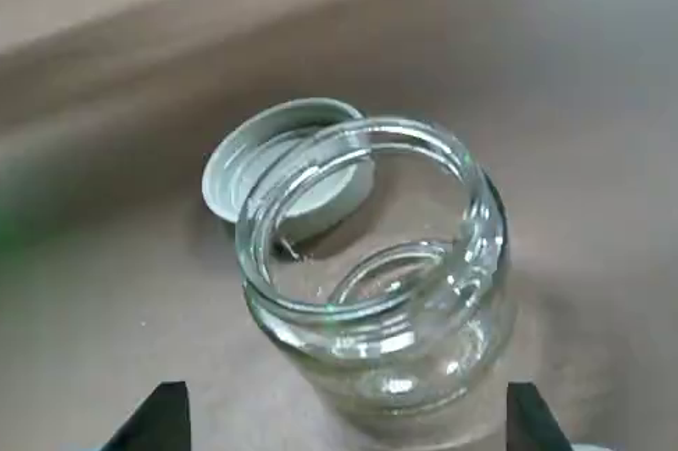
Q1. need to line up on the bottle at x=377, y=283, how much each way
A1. 0.007m right; 0.013m up

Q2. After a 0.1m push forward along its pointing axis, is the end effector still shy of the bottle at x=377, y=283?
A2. no

